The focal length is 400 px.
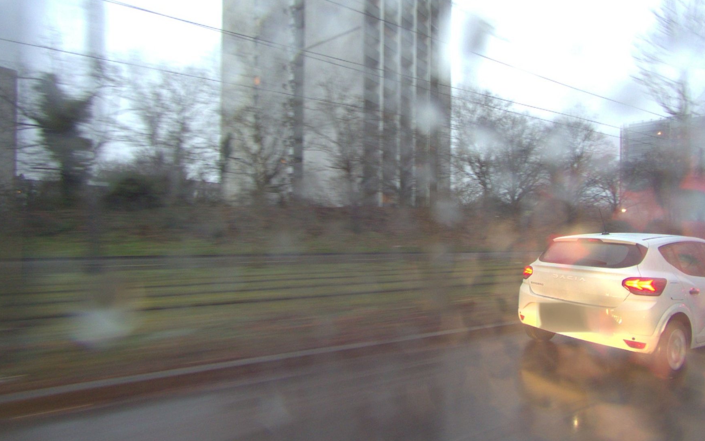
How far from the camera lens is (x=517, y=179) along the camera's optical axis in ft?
115

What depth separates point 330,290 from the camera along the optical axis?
8.70 metres

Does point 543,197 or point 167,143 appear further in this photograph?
point 543,197

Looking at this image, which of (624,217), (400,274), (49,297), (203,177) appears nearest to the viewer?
(49,297)

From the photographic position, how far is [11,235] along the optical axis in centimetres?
1981

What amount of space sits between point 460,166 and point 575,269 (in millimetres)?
16071

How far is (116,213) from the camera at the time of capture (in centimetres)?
2367

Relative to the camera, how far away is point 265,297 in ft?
25.7

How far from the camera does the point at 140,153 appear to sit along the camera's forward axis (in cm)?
2757

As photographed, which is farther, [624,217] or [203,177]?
[624,217]

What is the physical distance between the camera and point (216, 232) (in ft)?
80.1

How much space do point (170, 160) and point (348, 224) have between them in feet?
41.4

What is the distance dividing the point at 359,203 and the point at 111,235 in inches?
727

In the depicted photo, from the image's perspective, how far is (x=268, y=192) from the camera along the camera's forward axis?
99.6ft

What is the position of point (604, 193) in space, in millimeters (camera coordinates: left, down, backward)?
(-35913, -3745, -55910)

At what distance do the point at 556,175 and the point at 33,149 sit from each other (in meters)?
44.0

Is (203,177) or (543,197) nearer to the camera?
(203,177)

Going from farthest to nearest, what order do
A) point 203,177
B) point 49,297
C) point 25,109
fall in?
1. point 203,177
2. point 25,109
3. point 49,297

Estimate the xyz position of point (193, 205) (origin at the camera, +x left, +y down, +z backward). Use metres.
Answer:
(10.55, -0.93, -26.64)

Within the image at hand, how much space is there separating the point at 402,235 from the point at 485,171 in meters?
10.9

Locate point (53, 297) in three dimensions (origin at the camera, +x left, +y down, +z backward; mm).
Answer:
(5623, 1389, -7590)

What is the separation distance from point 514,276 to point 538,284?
0.29 m

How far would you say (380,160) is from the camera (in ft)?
90.7
